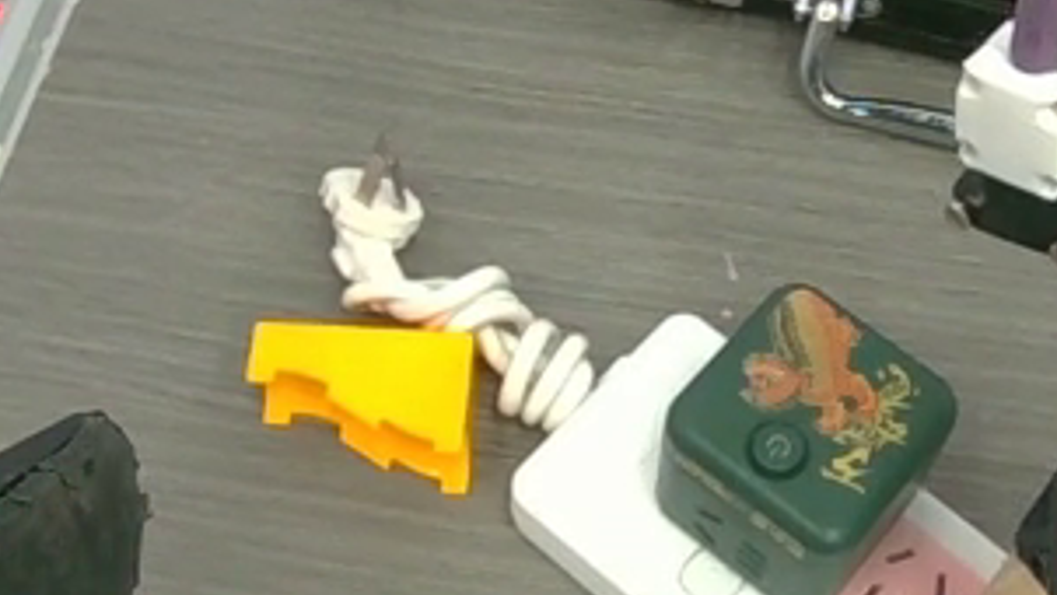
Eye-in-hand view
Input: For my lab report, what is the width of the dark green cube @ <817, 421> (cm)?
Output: ~5.7 cm
